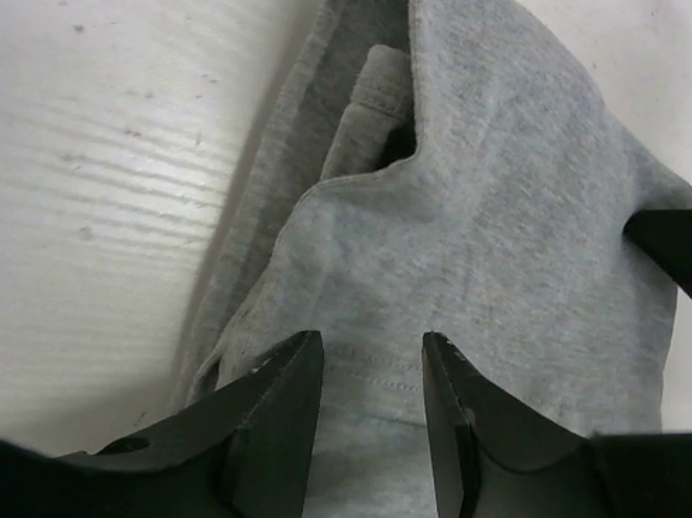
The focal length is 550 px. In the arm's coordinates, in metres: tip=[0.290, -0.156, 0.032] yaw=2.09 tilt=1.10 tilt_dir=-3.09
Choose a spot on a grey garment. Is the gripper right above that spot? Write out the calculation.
Grey garment: pixel (485, 241)
Where the gripper would land: (355, 343)
Offset right in the image: about 0.049 m
Offset up in the image: about 0.032 m
Image right, in the arm's axes = (cos(yaw), sin(yaw)) = (cos(2.09), sin(2.09)) = (-0.496, 0.868)
Image up, in the arm's axes = (-sin(yaw), cos(yaw)) = (-0.868, -0.496)
Move = offset right * image right + offset up * image up = 0.049 * (-0.496, 0.868) + 0.032 * (-0.868, -0.496) = (-0.052, 0.027) m
Goal = tip + move = (0.290, -0.156) + (-0.052, 0.027) = (0.238, -0.129) m
Distance to move = sqrt((-0.052)^2 + 0.027^2) = 0.059 m
Lined up (within 0.02 m)? 0.059 >= 0.02, so no
